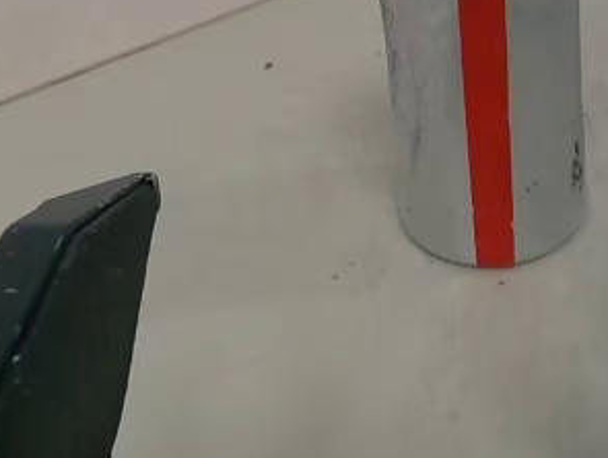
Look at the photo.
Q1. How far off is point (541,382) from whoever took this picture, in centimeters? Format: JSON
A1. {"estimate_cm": 17.9}

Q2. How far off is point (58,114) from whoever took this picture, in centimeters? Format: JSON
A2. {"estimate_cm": 30.7}

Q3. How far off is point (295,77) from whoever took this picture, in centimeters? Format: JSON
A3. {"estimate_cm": 29.4}

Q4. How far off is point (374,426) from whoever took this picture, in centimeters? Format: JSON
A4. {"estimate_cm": 17.8}

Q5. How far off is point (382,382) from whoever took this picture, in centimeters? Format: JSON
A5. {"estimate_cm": 18.7}

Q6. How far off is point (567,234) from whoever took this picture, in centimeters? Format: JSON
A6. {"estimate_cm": 20.6}

